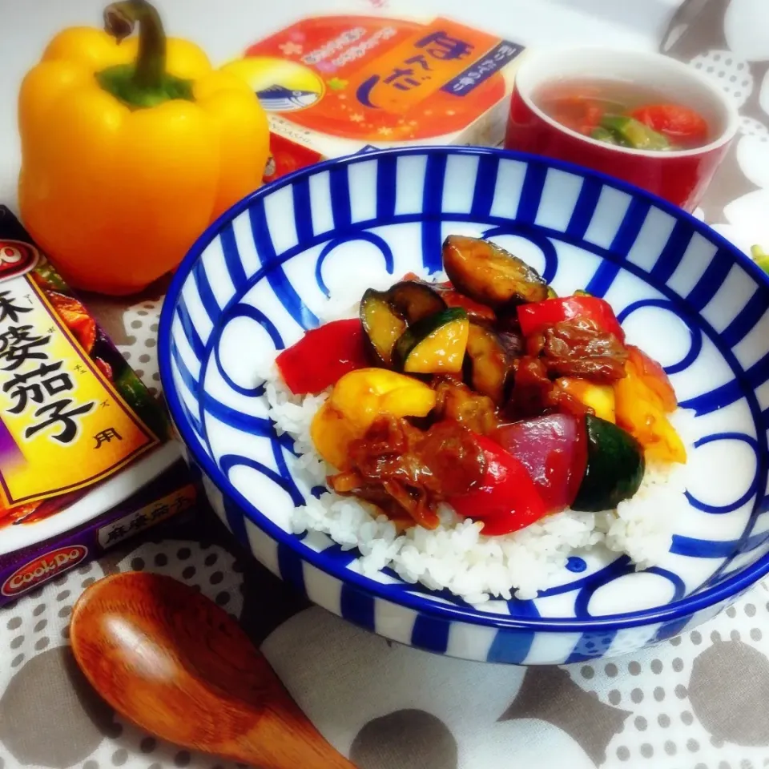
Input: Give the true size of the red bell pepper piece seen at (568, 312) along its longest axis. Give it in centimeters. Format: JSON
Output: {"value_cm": 3.5}
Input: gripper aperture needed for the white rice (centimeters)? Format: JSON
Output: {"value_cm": 12.0}
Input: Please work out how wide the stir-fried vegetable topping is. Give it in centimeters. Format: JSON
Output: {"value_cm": 12.8}
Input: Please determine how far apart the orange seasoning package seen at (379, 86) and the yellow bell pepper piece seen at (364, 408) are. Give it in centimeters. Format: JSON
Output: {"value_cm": 24.1}
